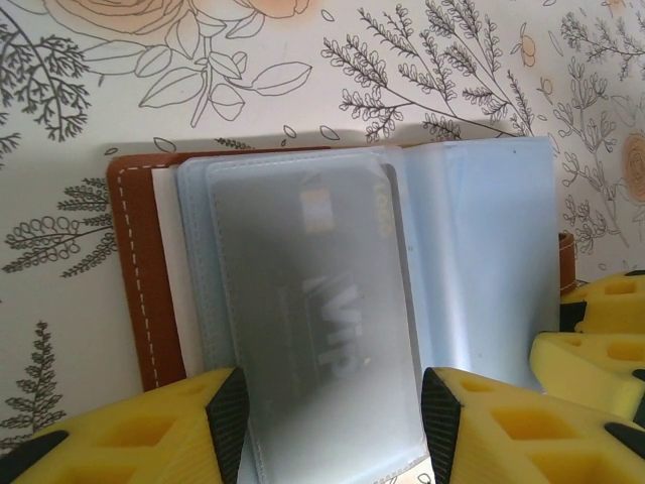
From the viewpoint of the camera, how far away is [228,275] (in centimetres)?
9.3

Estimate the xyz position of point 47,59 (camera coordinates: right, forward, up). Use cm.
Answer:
(-6.1, 8.5, 4.0)

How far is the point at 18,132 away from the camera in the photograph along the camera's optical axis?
0.08 m

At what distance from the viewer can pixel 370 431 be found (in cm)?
11.0

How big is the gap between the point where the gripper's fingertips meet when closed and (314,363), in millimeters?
10

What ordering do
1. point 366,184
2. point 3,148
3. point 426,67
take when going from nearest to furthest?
point 3,148, point 366,184, point 426,67

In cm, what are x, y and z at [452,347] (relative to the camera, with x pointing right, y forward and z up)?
(4.0, 12.4, -3.3)

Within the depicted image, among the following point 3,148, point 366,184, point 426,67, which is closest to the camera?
point 3,148

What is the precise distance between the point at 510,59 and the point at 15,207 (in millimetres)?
179

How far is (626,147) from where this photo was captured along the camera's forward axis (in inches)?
8.31

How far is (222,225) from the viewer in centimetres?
9.3

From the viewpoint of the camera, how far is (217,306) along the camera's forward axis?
0.09 metres

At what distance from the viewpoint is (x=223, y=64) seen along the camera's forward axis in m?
0.10

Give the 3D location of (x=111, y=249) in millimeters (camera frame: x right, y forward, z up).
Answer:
(-50, 90, -2)

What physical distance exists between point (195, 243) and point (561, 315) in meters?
0.14

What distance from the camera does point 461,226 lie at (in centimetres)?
12.6

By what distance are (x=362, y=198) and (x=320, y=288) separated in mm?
28

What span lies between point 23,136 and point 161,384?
0.06 meters

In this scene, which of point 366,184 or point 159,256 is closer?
point 159,256

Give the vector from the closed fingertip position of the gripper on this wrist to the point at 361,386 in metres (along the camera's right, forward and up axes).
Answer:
(0.008, 0.015, -0.006)

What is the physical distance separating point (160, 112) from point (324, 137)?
46 millimetres

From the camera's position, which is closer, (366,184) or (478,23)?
(366,184)

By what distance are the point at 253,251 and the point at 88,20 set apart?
65mm

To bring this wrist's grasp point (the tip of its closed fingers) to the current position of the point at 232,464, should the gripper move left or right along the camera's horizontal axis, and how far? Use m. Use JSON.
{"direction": "left", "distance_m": 0.022}

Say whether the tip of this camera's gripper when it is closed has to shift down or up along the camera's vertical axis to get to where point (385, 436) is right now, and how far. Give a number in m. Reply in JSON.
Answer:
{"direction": "down", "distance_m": 0.021}

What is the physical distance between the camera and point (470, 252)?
5.05 inches
